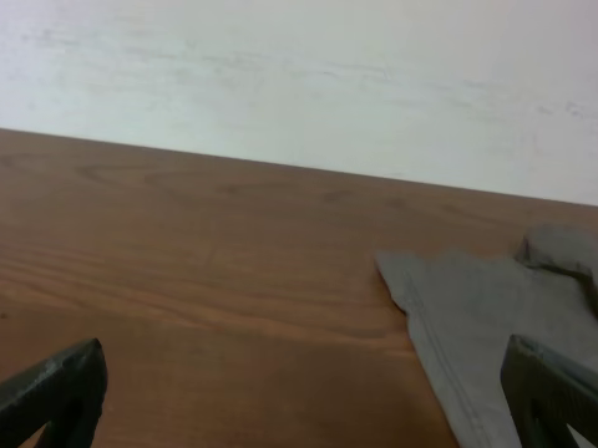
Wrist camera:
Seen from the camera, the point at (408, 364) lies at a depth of 0.312 m.
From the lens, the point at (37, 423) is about 0.073 m away.
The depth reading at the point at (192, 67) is 0.550 m.
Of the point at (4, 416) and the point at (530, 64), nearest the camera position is the point at (4, 416).
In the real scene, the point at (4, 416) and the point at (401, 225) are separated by 0.463 m, point to point.
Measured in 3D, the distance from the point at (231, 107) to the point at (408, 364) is 0.419 m.
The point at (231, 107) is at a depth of 0.573 m.
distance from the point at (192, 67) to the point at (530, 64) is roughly 0.440 m
